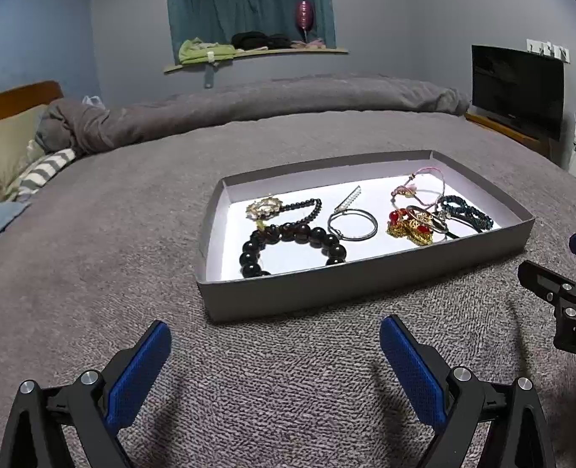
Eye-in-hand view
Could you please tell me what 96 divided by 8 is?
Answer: 12
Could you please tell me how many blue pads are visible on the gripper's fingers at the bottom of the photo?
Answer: Two
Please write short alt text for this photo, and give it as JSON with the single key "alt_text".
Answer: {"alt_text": "A shallow grey tray with a white base holds several bracelets on a grey bedspread, with black gripper fingers in the foreground."}
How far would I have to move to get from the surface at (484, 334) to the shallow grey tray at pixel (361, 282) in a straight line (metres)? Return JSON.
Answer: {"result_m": 0.093}
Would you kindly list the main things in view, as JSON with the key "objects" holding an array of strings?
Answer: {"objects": ["grey tray with a white base", "bracelets", "grey bedspread", "rolled grey bedding", "pillows", "black screen", "teal curtain", "ledge with folded cloths", "black gripper fingers with blue pads"]}
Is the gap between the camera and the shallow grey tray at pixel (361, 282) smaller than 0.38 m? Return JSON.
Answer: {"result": true}
